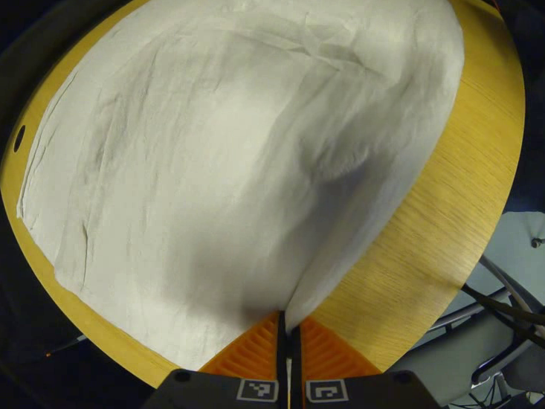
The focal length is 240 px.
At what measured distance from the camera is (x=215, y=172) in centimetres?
13.6

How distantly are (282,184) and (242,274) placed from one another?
0.07 meters

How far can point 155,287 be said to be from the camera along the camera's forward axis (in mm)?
155

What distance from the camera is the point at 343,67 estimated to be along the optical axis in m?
0.12

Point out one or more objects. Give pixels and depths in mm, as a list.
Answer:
- round wooden table [456,192]: 117 mm

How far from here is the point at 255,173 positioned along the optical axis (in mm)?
131

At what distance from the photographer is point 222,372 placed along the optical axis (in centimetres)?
6.6

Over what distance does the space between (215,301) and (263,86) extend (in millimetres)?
157

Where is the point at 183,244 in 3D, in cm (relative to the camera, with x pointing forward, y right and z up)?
(14.5, -5.8, -2.8)

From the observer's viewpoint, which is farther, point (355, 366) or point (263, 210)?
point (263, 210)

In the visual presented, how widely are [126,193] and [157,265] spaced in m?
0.06

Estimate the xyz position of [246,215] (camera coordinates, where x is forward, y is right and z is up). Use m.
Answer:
(0.135, -0.015, -0.007)

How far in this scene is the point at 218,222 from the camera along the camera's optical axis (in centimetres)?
13.9

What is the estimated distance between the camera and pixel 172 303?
0.15 m

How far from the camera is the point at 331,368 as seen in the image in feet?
0.23

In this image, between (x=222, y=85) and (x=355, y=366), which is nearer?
(x=355, y=366)

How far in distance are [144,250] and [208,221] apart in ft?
0.20

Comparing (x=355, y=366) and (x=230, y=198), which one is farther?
(x=230, y=198)
